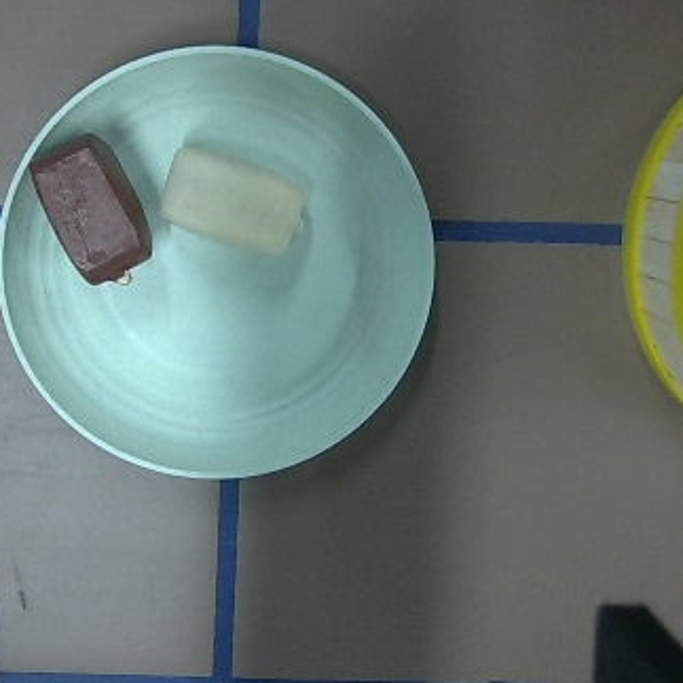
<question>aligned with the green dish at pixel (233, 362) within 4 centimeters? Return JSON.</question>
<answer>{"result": true}</answer>
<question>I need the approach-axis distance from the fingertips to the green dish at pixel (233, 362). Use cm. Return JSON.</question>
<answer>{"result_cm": 31.5}</answer>
